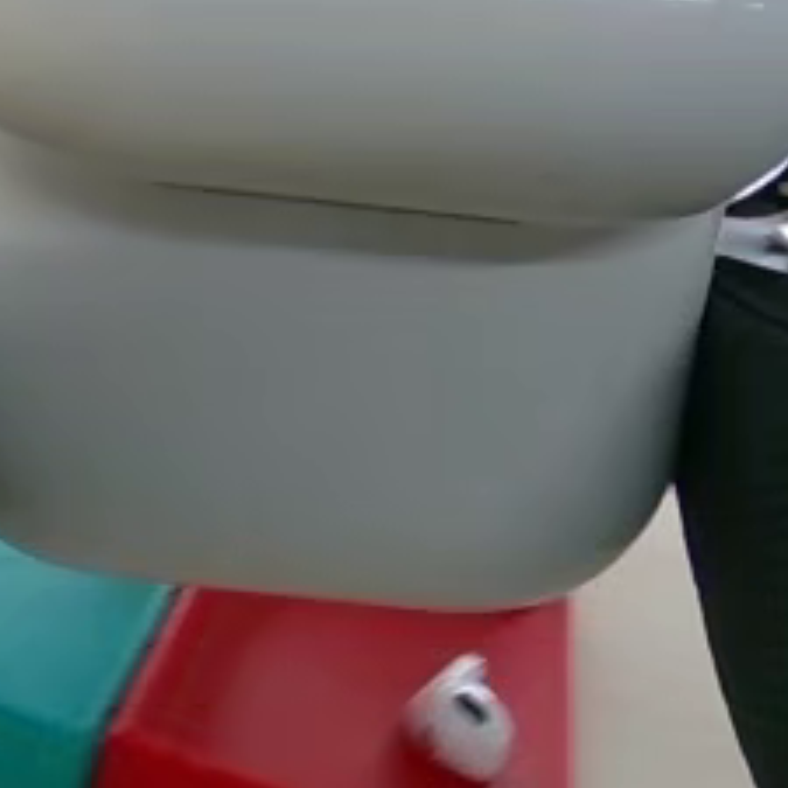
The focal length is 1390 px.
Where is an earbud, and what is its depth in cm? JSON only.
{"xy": [457, 723], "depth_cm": 27.7}
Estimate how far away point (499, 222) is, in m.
0.083
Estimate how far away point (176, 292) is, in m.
0.085
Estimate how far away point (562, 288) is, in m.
0.084
